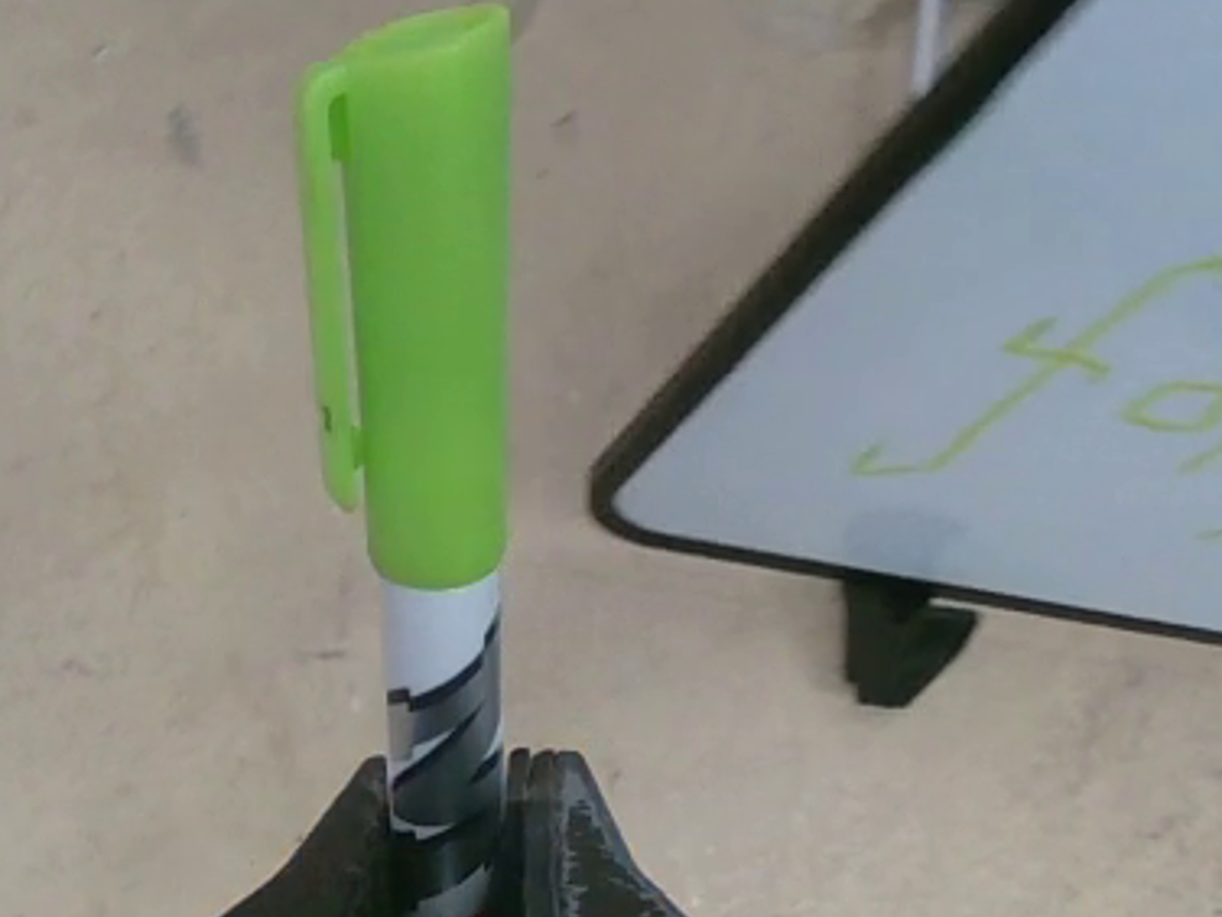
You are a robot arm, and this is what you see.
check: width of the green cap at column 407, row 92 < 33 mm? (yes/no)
yes
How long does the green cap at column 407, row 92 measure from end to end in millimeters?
42
